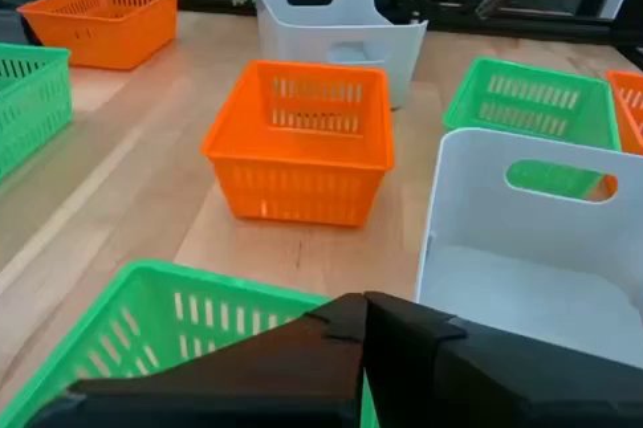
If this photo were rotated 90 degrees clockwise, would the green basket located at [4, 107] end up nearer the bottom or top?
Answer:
top
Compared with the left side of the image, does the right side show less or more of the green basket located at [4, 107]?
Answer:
less
